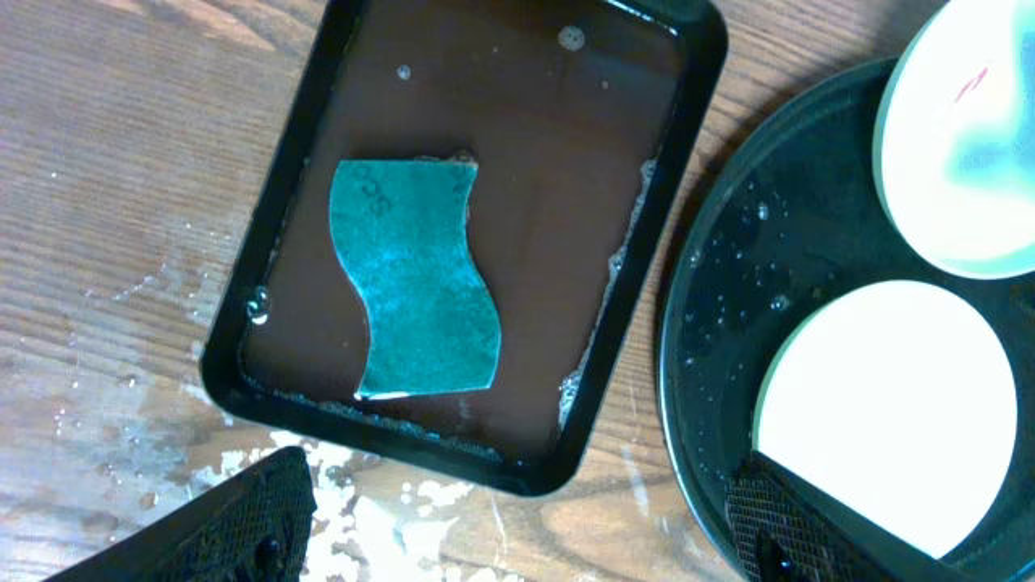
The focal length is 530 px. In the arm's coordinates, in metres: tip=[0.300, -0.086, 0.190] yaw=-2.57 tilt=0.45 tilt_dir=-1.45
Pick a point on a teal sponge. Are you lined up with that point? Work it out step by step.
Teal sponge: at (413, 275)
Where the gripper would land: (448, 335)
Error right in the image ≈ -0.019 m
Error up in the image ≈ 0.032 m
Image right, in the arm's axes = (cos(yaw), sin(yaw)) = (cos(-2.57), sin(-2.57)) = (-0.841, -0.541)
Image up, in the arm's axes = (-sin(yaw), cos(yaw)) = (0.541, -0.841)
Move = error right · image right + error up · image up = -0.019 · (-0.841, -0.541) + 0.032 · (0.541, -0.841) = (0.033, -0.017) m
Target = tip + move = (0.300, -0.086) + (0.033, -0.017) = (0.333, -0.103) m
Length of the move = √(0.033² + (-0.017)²) = 0.037 m
Lined up (within 0.02 m)? 0.037 ≥ 0.02, so no
